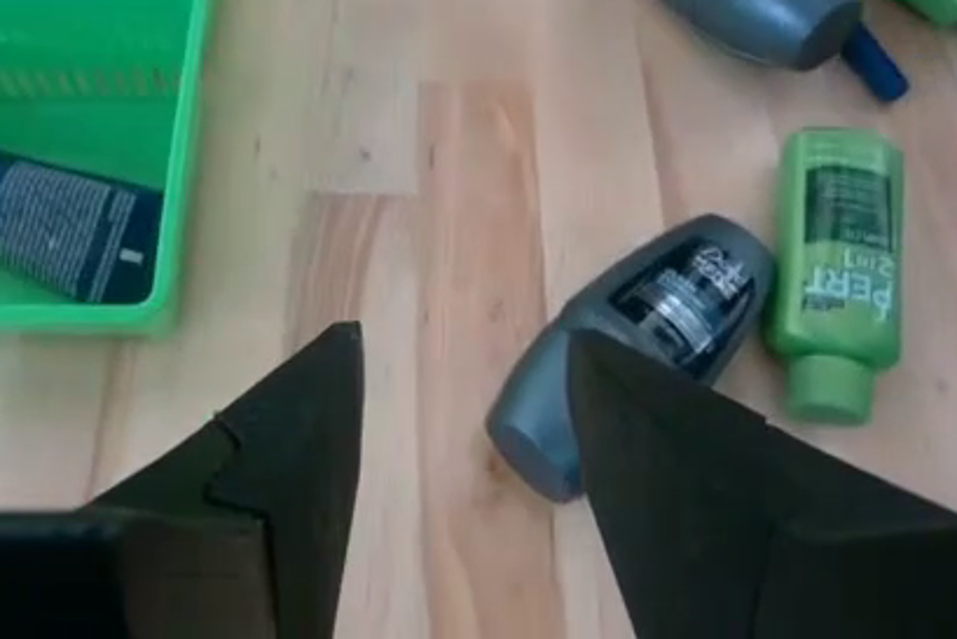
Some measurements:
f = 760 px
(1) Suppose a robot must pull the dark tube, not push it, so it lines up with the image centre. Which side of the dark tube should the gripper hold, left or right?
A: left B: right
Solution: B: right
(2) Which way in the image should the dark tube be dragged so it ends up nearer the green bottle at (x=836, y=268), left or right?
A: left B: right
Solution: B: right
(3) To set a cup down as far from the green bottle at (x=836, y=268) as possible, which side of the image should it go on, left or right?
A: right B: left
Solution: B: left
